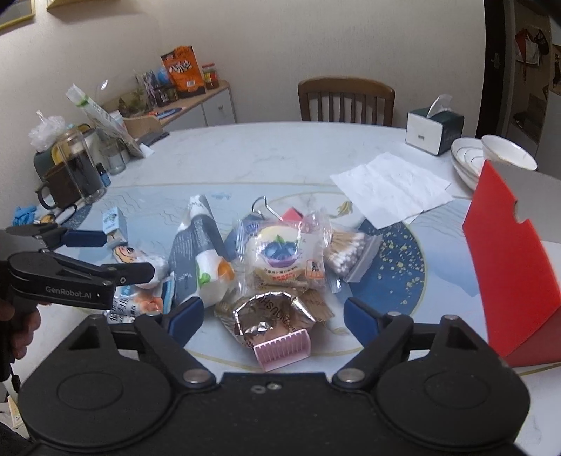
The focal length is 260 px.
Along the optical axis, pixel <287, 197> is offset behind pixel <217, 288> by 163 millimetres.
Between pixel <183, 174> and pixel <83, 162>, the distance is 242 millimetres.
The depth of pixel <98, 67> is 707 millimetres.
Looking at pixel <120, 242> and pixel <183, 174>, the camera sits closer to pixel <120, 242>.
